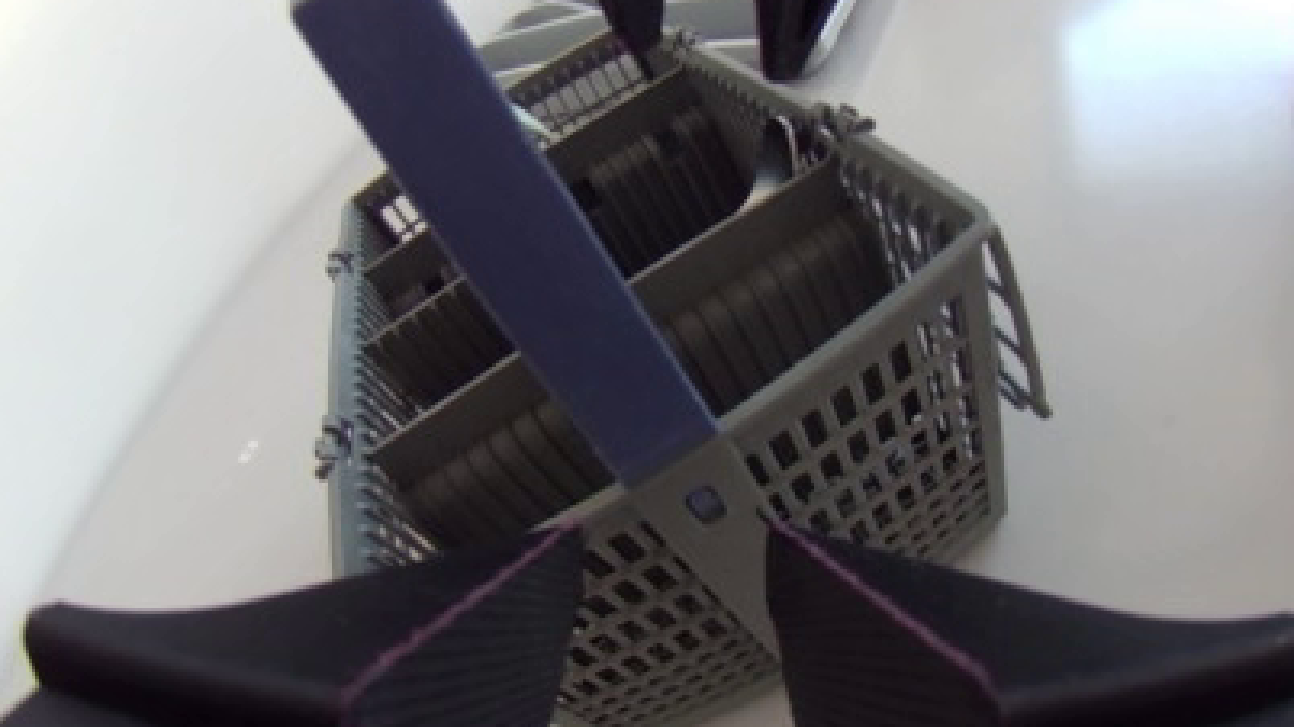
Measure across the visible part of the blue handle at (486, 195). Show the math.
Actual size ≈ 1.6 cm
Endpoints: (431, 231), (542, 159)
Apparent size = √((542 − 431)² + (231 − 159)²) = 132 px
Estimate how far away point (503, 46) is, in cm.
60.3
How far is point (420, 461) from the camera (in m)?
0.173
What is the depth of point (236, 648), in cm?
4.4
